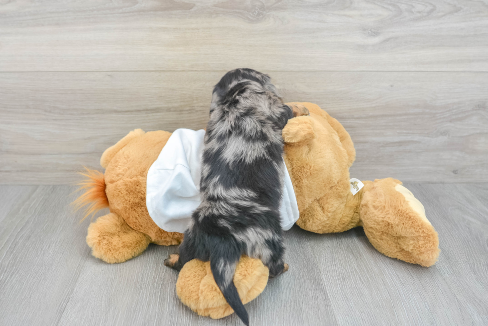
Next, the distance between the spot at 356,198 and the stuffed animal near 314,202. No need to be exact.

64 millimetres.

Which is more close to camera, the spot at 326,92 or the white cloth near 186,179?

The white cloth near 186,179.

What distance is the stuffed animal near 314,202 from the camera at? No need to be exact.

571 millimetres.

